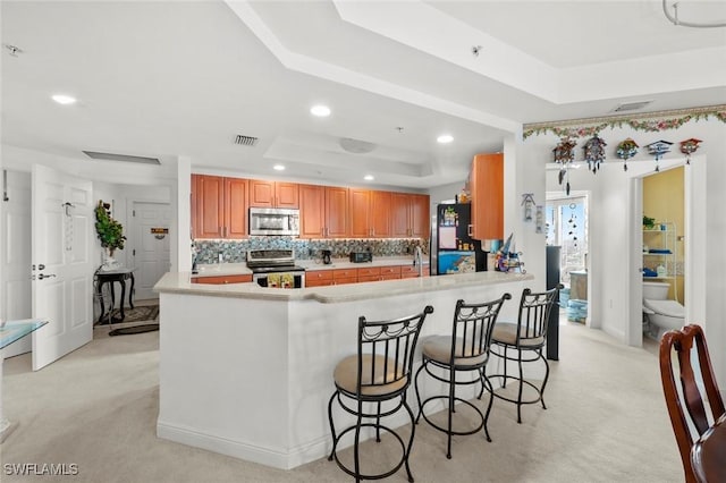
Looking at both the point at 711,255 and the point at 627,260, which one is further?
the point at 627,260

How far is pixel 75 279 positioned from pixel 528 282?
493cm

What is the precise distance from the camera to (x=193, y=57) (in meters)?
1.83

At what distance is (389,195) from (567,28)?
403cm

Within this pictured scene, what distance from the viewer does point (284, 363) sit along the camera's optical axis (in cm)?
197

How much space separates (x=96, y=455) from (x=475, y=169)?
3750 mm

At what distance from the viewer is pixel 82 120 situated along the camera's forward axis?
278 cm

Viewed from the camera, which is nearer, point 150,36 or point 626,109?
point 150,36

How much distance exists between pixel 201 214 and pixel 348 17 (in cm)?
357

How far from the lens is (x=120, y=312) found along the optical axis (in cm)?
538

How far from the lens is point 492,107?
277 centimetres

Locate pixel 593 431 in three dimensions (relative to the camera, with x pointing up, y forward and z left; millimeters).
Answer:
(-1280, 2279, -1555)

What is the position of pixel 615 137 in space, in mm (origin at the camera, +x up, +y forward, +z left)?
(937, 3055, -2278)

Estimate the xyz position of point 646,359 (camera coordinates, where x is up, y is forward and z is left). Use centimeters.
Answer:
(-126, 361, -302)

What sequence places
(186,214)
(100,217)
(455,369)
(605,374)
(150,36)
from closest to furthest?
(150,36)
(455,369)
(605,374)
(186,214)
(100,217)

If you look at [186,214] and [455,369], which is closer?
[455,369]

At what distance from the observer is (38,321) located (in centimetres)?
219

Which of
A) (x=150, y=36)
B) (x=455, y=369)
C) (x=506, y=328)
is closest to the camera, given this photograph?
(x=150, y=36)

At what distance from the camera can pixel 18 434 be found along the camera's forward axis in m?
2.25

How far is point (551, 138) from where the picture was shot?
10.4 ft

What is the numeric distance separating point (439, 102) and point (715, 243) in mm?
2636

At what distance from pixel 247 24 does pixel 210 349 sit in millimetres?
1828

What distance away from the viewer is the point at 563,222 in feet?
20.8
